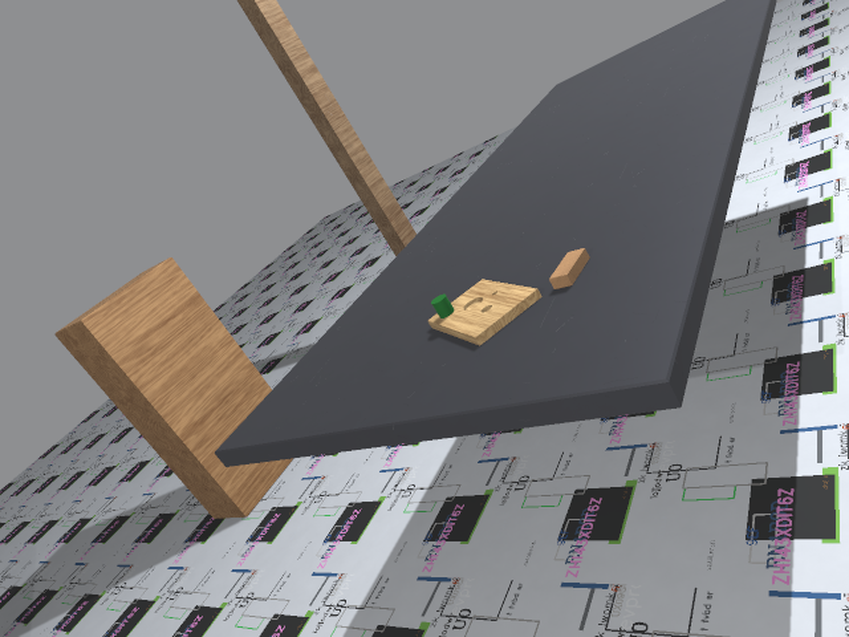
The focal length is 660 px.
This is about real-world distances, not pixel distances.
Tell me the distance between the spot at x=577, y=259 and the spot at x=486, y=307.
approx. 12.2 cm

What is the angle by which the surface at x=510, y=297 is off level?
approx. 0 degrees

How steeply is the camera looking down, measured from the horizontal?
approx. 19 degrees

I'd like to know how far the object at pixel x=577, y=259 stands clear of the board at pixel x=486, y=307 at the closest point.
approx. 1.6 cm

